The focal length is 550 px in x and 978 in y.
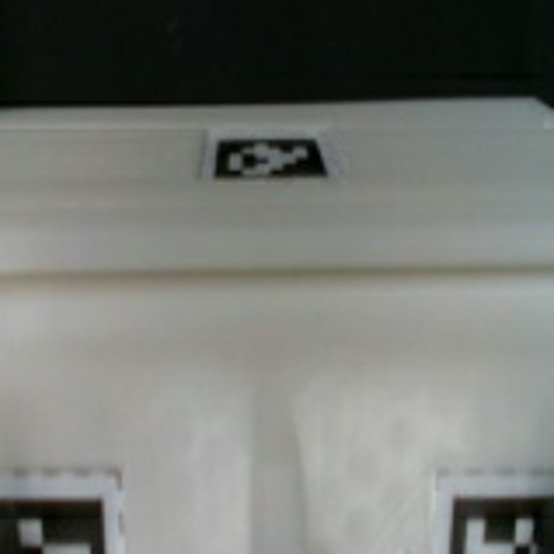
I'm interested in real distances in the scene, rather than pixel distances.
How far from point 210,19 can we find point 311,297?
0.202ft

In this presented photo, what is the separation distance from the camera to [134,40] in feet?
0.410

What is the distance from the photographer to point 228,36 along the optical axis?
12.6 centimetres

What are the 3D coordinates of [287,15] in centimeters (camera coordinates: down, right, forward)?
(-3.4, 0.2, 12.6)

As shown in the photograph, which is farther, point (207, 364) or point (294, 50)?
point (294, 50)

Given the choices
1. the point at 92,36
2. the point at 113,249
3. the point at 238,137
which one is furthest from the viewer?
the point at 92,36

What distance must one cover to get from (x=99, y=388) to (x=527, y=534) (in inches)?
2.60

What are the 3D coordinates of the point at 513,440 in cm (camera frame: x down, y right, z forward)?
(1.4, 3.5, 8.4)

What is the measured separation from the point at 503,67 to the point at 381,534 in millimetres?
77

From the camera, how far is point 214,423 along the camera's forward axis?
81mm

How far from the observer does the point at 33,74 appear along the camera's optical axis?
0.125 m

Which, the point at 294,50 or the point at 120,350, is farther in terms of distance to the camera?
the point at 294,50

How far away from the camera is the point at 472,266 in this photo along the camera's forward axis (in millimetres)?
80

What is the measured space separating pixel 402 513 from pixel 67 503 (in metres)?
0.051

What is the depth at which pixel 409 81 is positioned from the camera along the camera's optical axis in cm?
13.1

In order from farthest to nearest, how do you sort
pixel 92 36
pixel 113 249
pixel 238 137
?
1. pixel 92 36
2. pixel 238 137
3. pixel 113 249

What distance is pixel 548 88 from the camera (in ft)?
0.437

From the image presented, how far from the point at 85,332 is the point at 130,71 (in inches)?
2.29

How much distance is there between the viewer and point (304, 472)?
0.273 ft

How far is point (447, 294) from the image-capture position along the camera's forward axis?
0.080 metres

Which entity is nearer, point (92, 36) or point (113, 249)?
point (113, 249)

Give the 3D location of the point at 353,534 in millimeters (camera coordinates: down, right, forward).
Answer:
(22, 12, 86)

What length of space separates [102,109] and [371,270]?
0.244 ft
